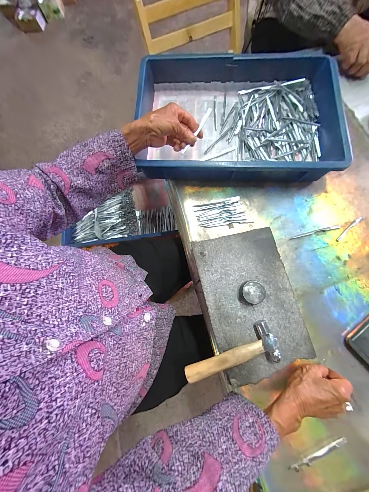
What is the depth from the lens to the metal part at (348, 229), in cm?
39.0
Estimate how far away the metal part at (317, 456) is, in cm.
31.1
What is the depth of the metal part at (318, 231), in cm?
38.9
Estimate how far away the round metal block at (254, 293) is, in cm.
31.0
